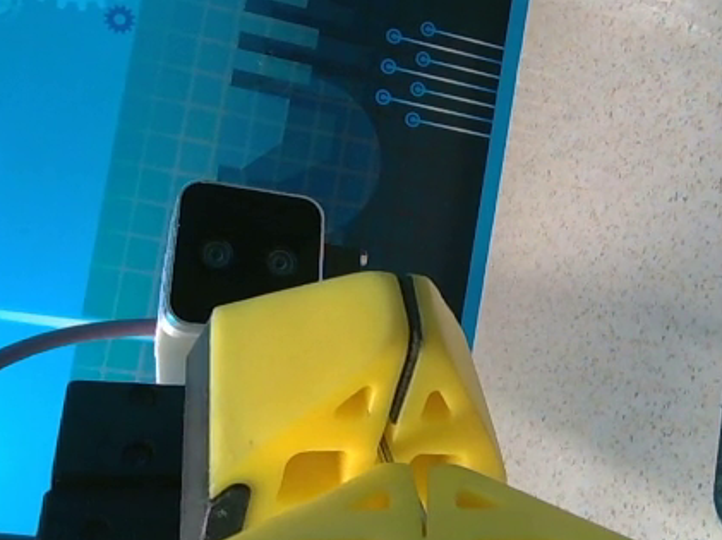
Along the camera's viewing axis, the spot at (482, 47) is 790 millimeters out.
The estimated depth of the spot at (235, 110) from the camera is 745 millimeters.
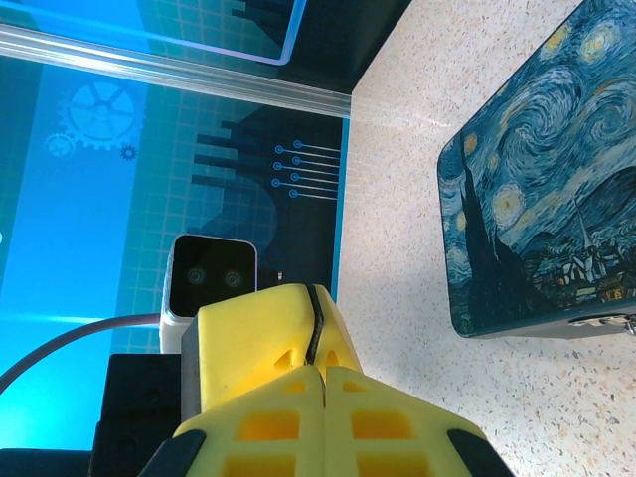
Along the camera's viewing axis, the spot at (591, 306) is 147 millimeters out.
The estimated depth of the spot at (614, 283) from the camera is 138 millimeters.
